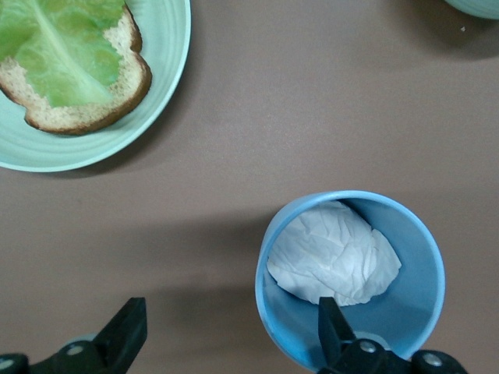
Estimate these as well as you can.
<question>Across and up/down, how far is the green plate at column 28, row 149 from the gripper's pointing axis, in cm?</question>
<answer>14.8 centimeters left; 8.6 centimeters up</answer>
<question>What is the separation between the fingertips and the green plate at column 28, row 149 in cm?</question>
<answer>~18.0 centimeters</answer>
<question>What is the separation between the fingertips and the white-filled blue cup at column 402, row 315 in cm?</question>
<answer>~8.5 centimeters</answer>
